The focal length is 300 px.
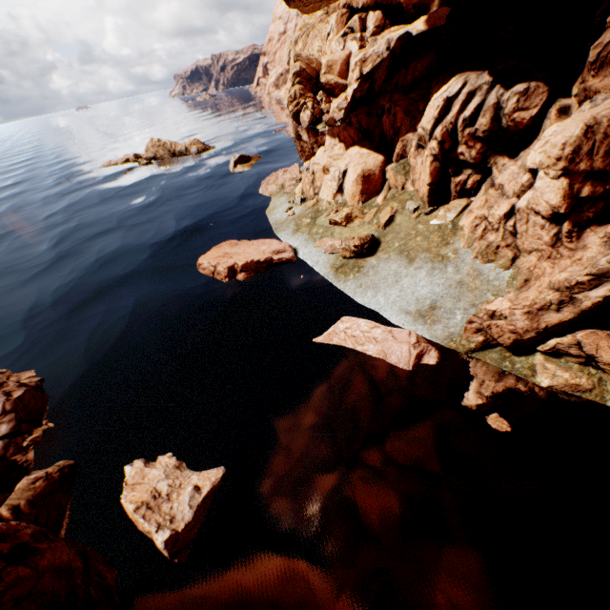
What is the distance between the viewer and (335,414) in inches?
347

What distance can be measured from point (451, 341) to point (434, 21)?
147 ft

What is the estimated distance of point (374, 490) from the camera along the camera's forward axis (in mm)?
7156

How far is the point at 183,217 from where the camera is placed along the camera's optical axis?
2309cm

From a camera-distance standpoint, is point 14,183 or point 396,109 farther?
point 14,183

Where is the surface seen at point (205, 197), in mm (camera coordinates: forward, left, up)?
(26156, 8542, 9196)

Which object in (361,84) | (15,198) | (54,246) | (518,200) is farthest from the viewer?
(15,198)

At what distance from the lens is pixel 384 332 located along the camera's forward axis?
10.2 m

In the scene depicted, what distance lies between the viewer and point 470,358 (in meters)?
9.55

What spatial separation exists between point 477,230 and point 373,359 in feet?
19.6

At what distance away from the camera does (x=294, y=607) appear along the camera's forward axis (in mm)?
5852

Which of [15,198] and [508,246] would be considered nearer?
[508,246]

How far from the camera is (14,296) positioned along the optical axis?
1756 cm

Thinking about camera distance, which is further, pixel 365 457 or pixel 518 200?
pixel 518 200

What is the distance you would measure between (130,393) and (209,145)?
44.3 m

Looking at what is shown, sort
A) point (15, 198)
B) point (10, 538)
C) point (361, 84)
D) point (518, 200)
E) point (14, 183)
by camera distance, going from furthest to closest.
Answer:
point (14, 183) → point (15, 198) → point (361, 84) → point (518, 200) → point (10, 538)

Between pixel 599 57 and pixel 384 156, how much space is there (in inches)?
353

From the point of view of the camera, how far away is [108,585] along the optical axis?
656 cm

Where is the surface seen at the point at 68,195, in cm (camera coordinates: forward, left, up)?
(3453, 2682, 1236)

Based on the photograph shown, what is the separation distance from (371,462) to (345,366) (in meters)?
3.12

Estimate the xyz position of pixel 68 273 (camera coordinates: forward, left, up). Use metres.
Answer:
(18.88, 14.66, 1.98)

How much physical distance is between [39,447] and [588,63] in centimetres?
1877

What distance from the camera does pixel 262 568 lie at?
638 cm
